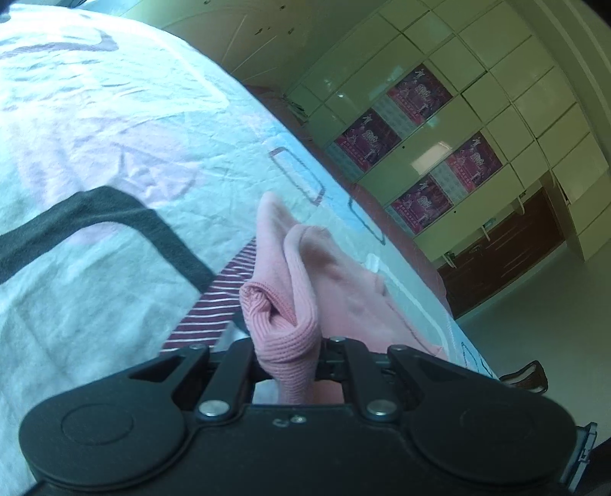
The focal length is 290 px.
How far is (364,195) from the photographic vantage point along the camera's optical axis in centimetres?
174.7

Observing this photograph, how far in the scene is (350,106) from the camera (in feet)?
6.999

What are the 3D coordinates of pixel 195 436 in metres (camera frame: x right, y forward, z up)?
(-0.022, 0.049, -0.038)

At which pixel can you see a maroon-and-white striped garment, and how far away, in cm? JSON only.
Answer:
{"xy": [214, 309], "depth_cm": 17.0}

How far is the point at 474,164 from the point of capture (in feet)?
6.763

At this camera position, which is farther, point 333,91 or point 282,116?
point 333,91

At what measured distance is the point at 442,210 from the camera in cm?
234.9

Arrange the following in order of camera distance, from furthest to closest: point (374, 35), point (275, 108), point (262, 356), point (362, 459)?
point (374, 35)
point (275, 108)
point (262, 356)
point (362, 459)

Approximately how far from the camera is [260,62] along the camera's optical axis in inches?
50.87

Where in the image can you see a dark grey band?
[96,214]

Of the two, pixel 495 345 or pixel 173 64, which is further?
pixel 495 345

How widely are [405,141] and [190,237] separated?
240.4 centimetres

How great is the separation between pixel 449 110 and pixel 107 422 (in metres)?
2.615

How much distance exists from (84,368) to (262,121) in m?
0.467

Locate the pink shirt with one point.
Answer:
[290,305]

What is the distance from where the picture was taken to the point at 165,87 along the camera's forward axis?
27.9 cm

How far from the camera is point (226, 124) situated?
1.117 ft

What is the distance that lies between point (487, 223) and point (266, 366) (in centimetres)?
317.6

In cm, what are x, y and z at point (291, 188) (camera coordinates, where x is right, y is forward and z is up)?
(-1.1, 37.3, 9.5)

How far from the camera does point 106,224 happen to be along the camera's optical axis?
14.2 centimetres
